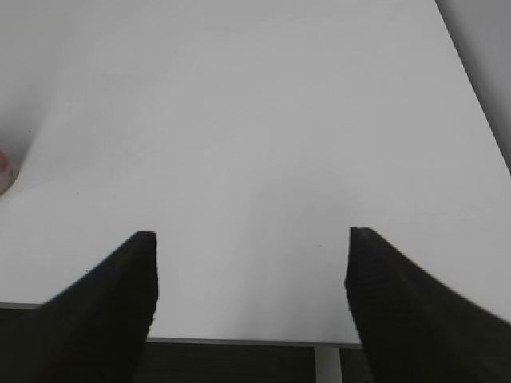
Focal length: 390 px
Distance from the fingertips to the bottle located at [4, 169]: 16 inches.
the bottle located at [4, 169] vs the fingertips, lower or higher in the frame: Higher.
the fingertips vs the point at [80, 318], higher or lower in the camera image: Higher.
